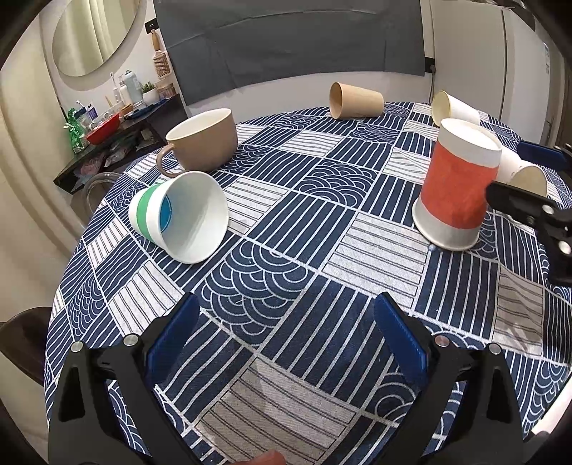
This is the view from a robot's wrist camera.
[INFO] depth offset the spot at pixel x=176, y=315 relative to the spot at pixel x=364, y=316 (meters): -0.047
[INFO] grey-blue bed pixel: not in the image
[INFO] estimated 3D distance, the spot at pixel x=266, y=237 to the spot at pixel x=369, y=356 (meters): 0.127
